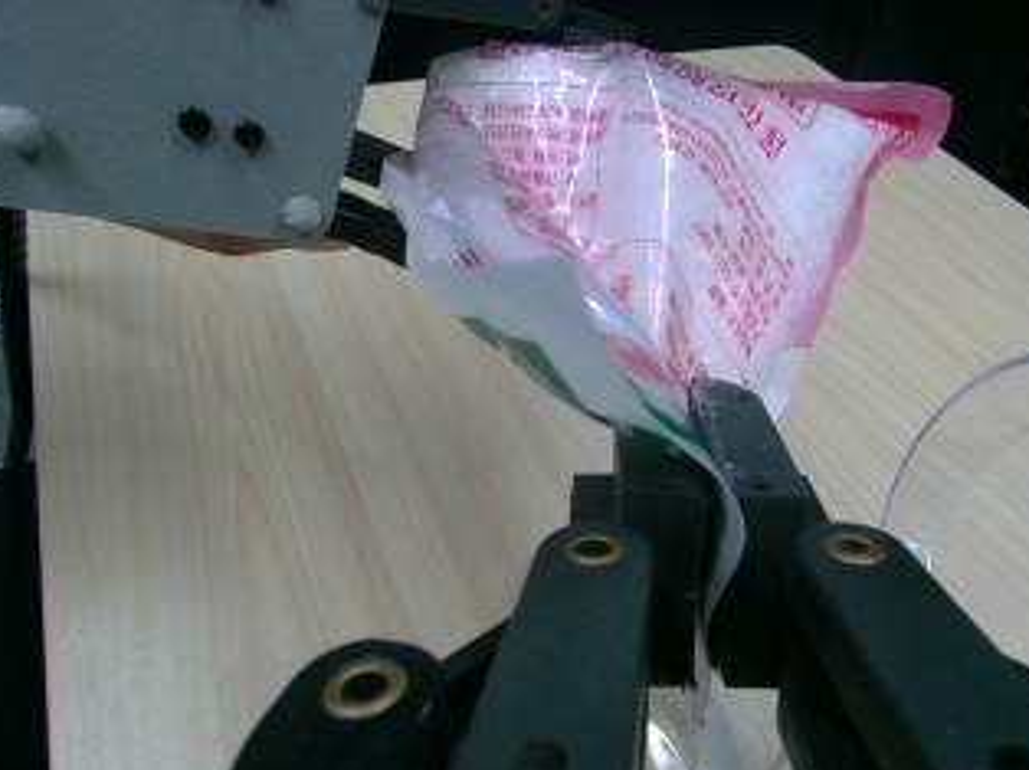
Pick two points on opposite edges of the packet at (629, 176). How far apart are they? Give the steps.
Physical size ≈ 10.3 cm
Opposite edges: (433, 64), (832, 292)
Apparent size = √((832 − 433)² + (292 − 64)²) = 460 px
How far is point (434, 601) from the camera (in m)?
0.257
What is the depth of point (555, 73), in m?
0.153
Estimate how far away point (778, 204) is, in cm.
15.3
